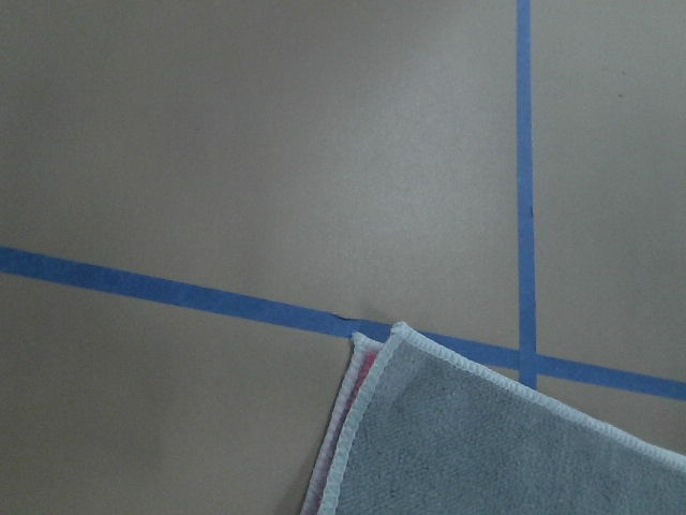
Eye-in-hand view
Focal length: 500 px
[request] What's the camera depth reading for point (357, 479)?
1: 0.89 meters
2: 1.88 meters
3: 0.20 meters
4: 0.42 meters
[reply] 3: 0.20 meters
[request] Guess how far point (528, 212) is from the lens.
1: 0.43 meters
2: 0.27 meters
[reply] 2: 0.27 meters
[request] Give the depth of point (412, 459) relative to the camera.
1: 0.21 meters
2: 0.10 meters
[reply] 1: 0.21 meters
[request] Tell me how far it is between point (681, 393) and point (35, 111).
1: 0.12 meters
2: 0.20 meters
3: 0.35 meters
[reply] 3: 0.35 meters
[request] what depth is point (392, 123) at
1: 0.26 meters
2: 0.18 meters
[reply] 1: 0.26 meters
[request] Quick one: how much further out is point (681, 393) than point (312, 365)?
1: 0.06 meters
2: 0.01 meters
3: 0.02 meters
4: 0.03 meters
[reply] 1: 0.06 meters
